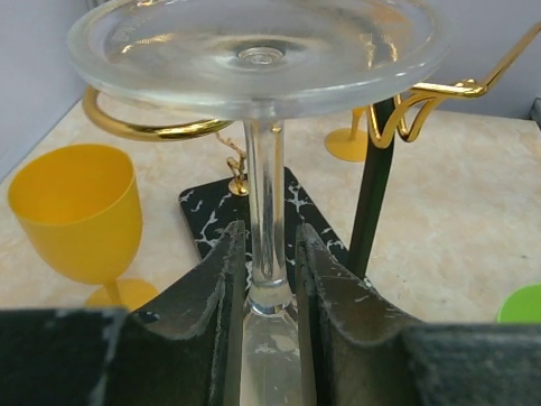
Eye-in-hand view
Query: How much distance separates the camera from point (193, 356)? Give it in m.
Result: 0.046 m.
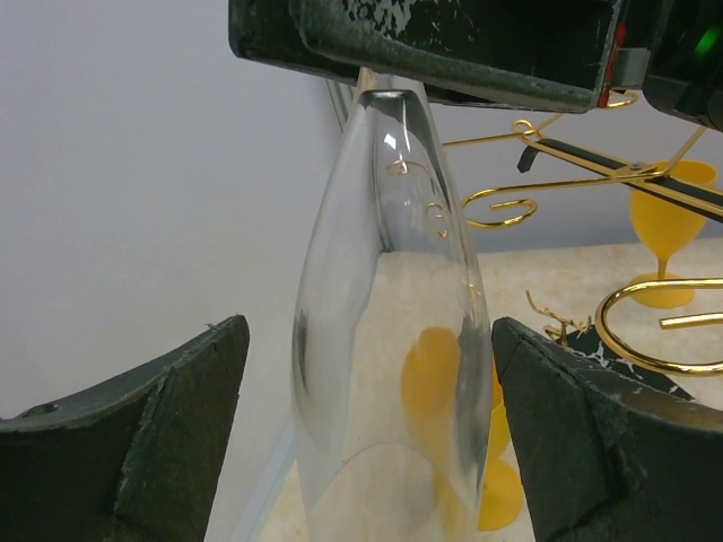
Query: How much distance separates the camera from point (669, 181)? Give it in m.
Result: 0.274 m.
